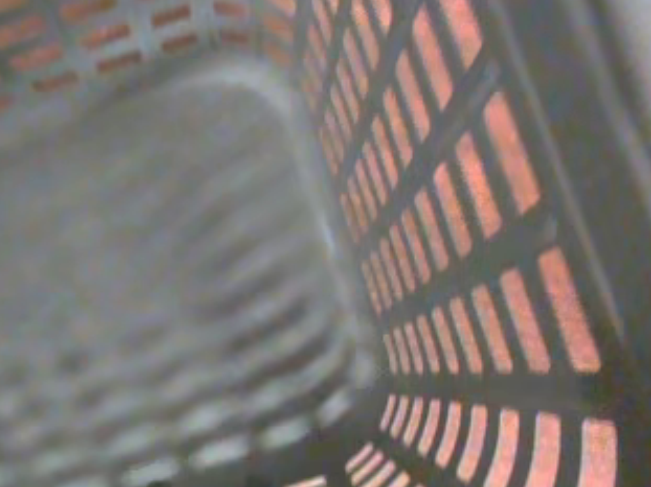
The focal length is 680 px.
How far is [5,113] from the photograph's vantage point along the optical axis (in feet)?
1.187

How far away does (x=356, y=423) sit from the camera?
33.8 centimetres

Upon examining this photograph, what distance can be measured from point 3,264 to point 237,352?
0.140 m

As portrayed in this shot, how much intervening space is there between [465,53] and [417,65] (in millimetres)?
34

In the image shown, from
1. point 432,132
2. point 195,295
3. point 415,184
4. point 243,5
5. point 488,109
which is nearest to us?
point 488,109

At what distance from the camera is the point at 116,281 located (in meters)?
0.354

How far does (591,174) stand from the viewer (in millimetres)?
128

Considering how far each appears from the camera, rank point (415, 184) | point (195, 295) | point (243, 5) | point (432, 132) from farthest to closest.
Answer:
1. point (195, 295)
2. point (243, 5)
3. point (415, 184)
4. point (432, 132)

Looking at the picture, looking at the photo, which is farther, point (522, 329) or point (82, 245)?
point (82, 245)

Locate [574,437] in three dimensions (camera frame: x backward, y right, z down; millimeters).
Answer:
(-154, 52, 42)

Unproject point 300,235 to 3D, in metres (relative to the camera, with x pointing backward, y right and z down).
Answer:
(-0.361, -0.014, -0.004)

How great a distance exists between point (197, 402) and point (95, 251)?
9.9 cm

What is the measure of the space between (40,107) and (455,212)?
268mm

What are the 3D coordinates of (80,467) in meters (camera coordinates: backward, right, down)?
(-0.334, -0.127, 0.117)

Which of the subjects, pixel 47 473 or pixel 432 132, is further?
pixel 47 473

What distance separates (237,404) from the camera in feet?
1.126

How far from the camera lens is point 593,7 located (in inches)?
4.63

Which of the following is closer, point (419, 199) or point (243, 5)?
point (419, 199)

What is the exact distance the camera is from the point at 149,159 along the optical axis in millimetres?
366

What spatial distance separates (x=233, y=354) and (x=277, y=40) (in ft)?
0.528

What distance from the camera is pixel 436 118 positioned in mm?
193

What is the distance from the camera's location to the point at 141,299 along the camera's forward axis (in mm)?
352

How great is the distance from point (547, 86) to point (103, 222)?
278 mm
